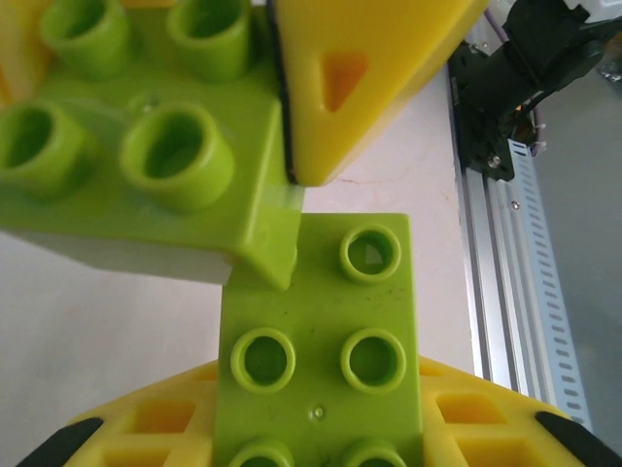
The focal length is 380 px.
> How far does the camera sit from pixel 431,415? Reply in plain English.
From the viewpoint of this photo, pixel 431,415 is 6.2 cm away.
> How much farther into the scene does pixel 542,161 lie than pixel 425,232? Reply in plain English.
The depth of pixel 542,161 minus the depth of pixel 425,232 comes out to 14.0 cm.
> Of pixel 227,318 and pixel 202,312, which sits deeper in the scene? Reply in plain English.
Measured from the camera, the farther of pixel 227,318 and pixel 202,312 is pixel 202,312.
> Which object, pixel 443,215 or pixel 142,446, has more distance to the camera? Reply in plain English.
As for pixel 443,215 and pixel 142,446, the farther away is pixel 443,215.
